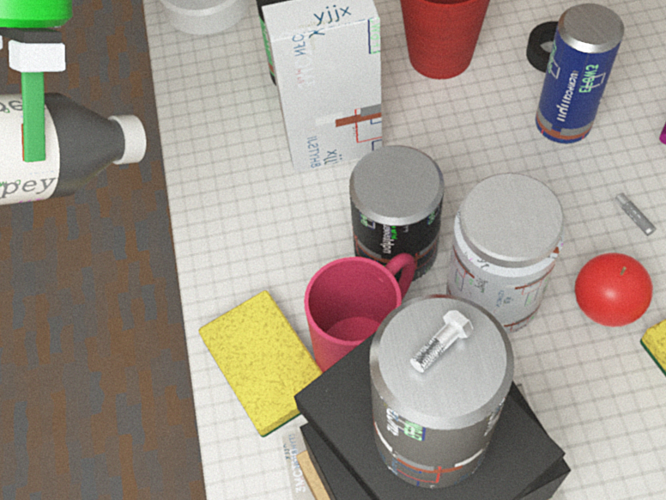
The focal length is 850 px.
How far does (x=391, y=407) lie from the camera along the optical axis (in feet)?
1.249

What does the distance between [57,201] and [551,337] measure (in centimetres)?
122.3

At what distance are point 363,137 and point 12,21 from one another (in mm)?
392

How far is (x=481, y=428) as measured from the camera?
15.37 inches

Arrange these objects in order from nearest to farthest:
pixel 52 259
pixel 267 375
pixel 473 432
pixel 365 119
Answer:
pixel 473 432
pixel 267 375
pixel 365 119
pixel 52 259

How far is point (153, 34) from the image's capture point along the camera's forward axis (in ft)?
2.932

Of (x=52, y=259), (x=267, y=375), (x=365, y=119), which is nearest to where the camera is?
(x=267, y=375)

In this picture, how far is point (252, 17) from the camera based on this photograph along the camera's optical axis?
2.942 ft

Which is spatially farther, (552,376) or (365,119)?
(365,119)

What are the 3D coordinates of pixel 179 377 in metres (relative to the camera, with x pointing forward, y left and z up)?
(1.486, 0.268, -0.223)

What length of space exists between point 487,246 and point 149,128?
4.176ft

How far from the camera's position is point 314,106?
2.369 ft

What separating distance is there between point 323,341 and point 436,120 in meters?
0.300

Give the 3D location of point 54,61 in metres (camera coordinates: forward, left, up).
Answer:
(0.441, 0.144, 0.098)

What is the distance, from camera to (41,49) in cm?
43.4

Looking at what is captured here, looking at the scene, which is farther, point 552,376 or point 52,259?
point 52,259

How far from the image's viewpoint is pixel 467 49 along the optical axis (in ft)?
2.648

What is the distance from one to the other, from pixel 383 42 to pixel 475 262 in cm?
34.1

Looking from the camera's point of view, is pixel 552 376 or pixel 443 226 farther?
pixel 443 226

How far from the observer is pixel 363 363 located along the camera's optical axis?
1.695 ft

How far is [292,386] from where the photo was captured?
2.213 feet

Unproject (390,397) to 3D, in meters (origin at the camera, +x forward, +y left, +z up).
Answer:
(0.381, -0.026, -0.066)

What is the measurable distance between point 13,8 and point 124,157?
0.393ft
